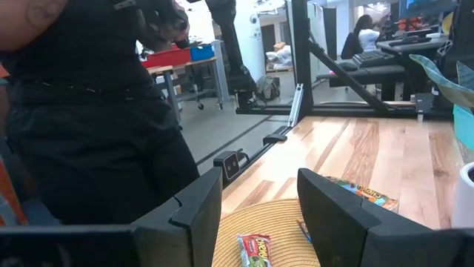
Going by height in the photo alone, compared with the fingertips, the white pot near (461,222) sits lower.
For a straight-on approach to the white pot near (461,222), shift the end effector 24.5 centimeters to the right and 13.2 centimeters down.
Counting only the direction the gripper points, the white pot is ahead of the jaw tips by 12.6 centimeters.
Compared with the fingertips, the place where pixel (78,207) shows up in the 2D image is lower.
